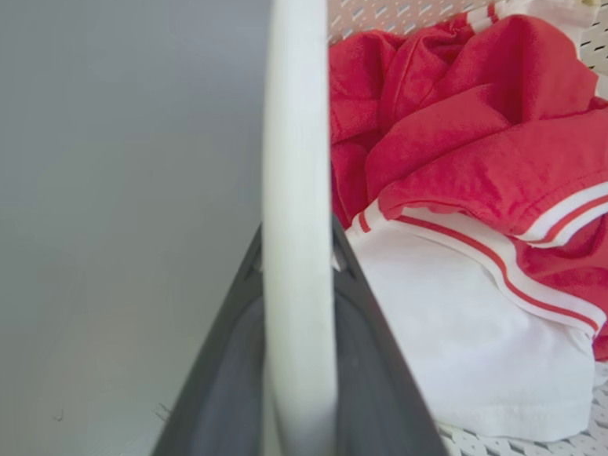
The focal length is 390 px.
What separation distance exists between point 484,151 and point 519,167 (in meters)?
0.016

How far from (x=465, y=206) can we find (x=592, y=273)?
2.93 inches

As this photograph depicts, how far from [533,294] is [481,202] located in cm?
5.1

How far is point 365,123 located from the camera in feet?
0.662

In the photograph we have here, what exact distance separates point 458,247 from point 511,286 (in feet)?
0.090

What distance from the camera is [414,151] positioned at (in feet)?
0.577

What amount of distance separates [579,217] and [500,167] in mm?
43

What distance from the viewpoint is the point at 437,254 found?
177 mm

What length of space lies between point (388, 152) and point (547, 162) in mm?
66

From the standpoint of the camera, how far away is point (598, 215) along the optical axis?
17.0cm

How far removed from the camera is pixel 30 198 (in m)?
0.264

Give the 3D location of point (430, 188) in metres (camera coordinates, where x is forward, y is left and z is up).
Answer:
(0.166, -0.054, 0.017)

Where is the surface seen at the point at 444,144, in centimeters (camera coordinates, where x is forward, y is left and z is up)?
(17.2, -6.3, 3.8)

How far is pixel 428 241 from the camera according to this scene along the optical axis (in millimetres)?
178

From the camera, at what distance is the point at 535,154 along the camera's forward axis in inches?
6.36

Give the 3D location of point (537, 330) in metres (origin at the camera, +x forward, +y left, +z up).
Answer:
(0.174, -0.103, -0.045)

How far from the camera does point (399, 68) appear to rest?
0.623 ft

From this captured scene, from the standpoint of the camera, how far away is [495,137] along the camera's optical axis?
16.2cm
